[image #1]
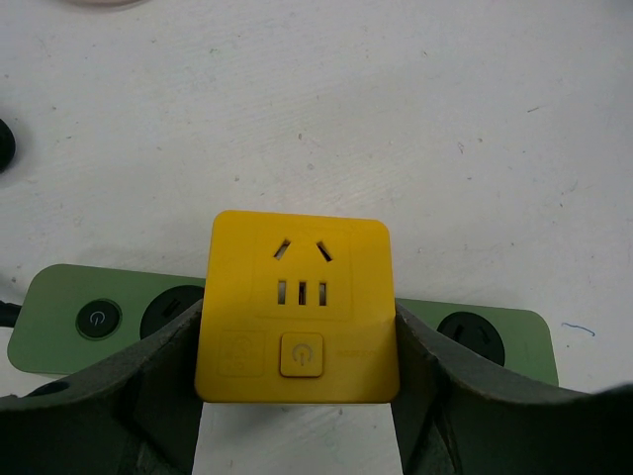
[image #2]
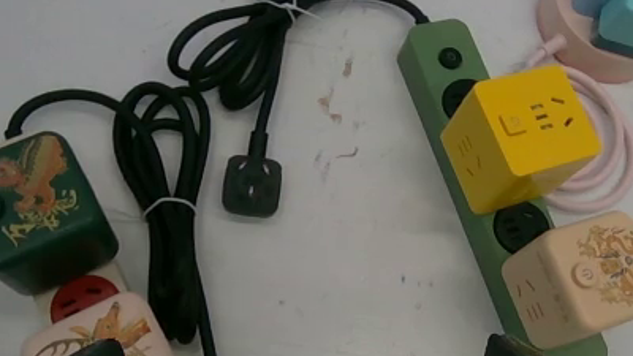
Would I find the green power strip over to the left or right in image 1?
Left
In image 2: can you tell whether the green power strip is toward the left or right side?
Right
